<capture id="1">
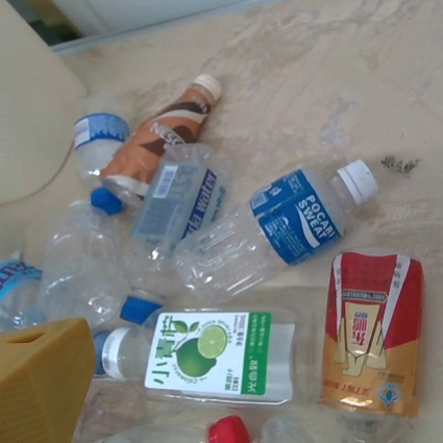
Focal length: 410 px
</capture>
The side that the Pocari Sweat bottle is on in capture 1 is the right.
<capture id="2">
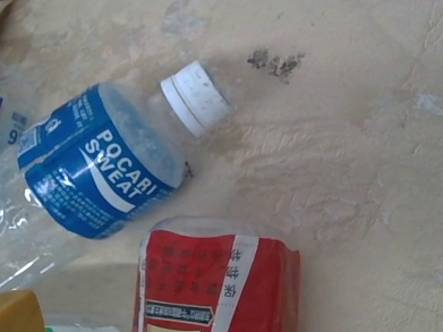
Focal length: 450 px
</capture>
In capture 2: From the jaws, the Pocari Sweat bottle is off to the left as seen in the photo.
